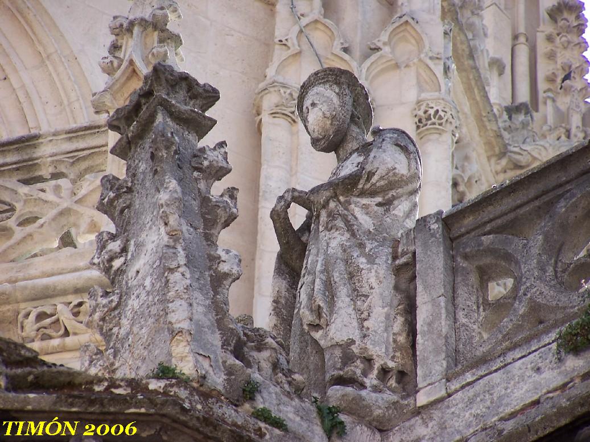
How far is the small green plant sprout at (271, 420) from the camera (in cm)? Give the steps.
Endpoints: (252, 410), (287, 430)
Real span ≈ 17.6 cm
Apparent span = √((287 - 252)² + (430 - 410)²) = 40 px
Focal length ≈ 3220 px
Depth = focal length × real span / apparent span = 3220 × 17.6 / 40 = 1416.8 cm
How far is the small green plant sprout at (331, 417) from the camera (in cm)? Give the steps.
Endpoints: (314, 396), (330, 438)
Real span ≈ 21.1 cm
Apparent span = √((330 - 314)² + (438 - 396)²) = 45 px
Depth = focal length × real span / apparent span = 3220 × 21.1 / 45 = 1509.8 cm
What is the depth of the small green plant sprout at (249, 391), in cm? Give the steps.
Endpoints: (251, 379), (251, 400)
Real span ≈ 9.6 cm
Apparent span = 400 - 379 = 21 px
Depth = focal length × real span / apparent span = 3220 × 9.6 / 21 = 1472.0 cm
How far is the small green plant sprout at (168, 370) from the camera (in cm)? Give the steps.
Endpoints: (151, 375), (190, 379)
Real span ≈ 16.4 cm
Apparent span = √((190 - 151)² + (379 - 375)²) = 39 px
Depth = focal length × real span / apparent span = 3220 × 16.4 / 39 = 1354.1 cm
